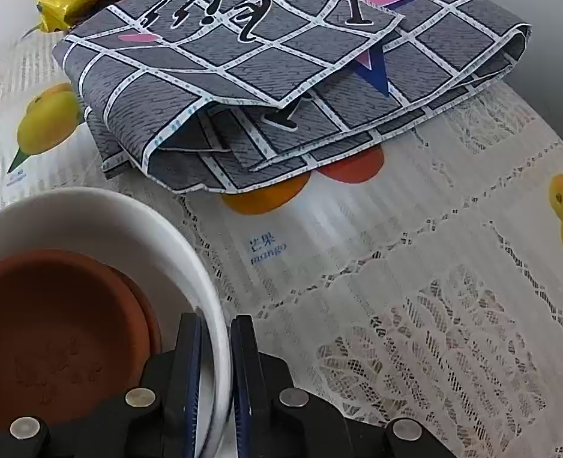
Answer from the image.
The spot at pixel x=118, y=250 is at a depth of 12.1 cm.
distance from the spot at pixel x=381, y=196 to the spot at pixel x=517, y=168 is roughly 8.4 cm
Measured point to point, the spot at pixel x=127, y=449 and the spot at pixel x=93, y=279 are 6.6 cm apart.
Seen from the camera, of the spot at pixel x=299, y=55 and the spot at pixel x=400, y=359 the further one is the spot at pixel x=299, y=55.
The vector from the spot at pixel x=299, y=55 to the spot at pixel x=400, y=359 has a length of 14.8 cm.
From the look of it, the spot at pixel x=93, y=279 is 11.0 cm from the camera.
The spot at pixel x=127, y=449 lies at roughly 5.9 cm from the camera.
